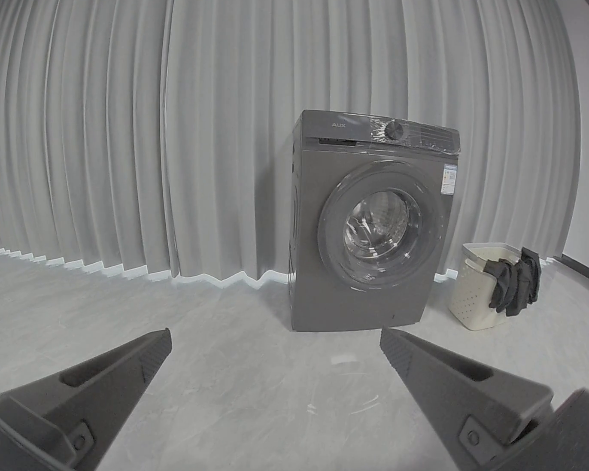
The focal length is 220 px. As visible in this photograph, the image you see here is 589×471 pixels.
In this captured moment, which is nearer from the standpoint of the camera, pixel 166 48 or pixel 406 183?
pixel 406 183

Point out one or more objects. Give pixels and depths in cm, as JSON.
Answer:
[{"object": "machine", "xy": [365, 222], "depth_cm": 85.7}, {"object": "basket", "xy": [470, 296], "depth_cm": 89.0}]

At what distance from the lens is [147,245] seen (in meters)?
1.126

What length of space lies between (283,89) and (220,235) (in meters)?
0.817

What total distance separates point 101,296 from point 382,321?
1.420m

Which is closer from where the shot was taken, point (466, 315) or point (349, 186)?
point (349, 186)

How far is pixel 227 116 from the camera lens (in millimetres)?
952

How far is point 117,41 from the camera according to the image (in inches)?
28.30

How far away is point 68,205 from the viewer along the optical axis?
40.39 inches

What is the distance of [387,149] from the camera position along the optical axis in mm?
671

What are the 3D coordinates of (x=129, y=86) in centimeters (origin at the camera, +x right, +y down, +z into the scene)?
(-86.7, -78.8, 84.4)

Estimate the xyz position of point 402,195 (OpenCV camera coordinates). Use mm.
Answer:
(379, -133, 740)

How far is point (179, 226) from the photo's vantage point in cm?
110.2

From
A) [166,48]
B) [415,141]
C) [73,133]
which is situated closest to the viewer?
[415,141]

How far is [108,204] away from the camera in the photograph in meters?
1.052

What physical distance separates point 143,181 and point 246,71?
776mm

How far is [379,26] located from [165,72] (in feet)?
3.744

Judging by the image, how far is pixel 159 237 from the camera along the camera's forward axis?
1131mm
